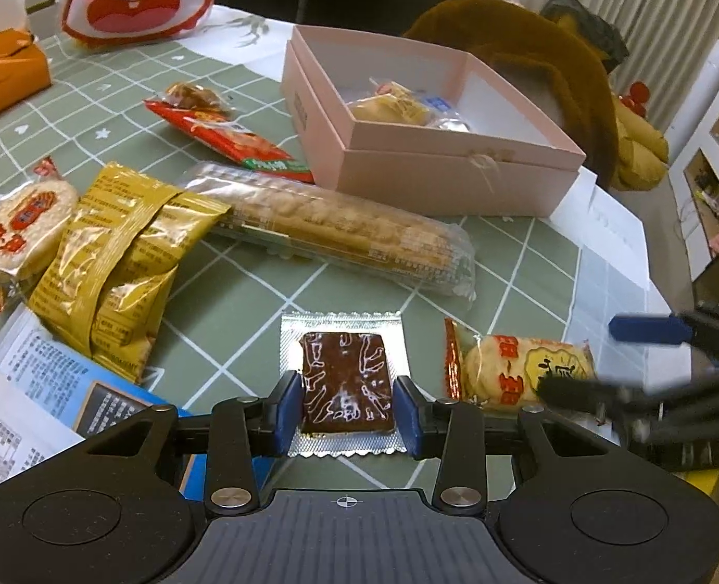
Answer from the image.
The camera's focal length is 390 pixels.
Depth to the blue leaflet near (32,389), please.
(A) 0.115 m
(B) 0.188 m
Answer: A
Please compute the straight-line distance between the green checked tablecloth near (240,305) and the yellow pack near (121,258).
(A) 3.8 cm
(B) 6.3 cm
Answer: B
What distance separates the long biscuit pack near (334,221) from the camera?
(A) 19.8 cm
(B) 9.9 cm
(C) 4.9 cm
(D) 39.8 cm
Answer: A
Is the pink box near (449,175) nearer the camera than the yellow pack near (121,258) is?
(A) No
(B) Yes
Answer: A
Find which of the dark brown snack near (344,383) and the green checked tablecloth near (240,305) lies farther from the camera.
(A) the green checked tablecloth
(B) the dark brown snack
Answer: A
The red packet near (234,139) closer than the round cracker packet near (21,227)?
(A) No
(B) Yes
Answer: A
